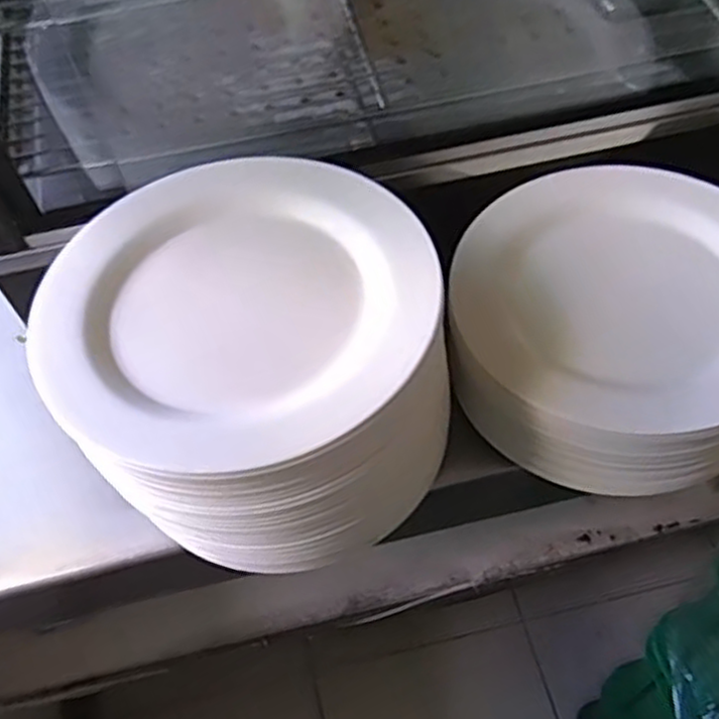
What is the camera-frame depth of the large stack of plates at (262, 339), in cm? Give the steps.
Edge pixels: (26, 365), (448, 365)
Physical size across the view ≈ 28.7 cm
Size in pixels = 448 - 26 = 422 px
Focal length ≈ 760 px
Distance from the camera = focal length * physical size / size in pixels = 760 * 28.7 / 422 = 51.7 cm
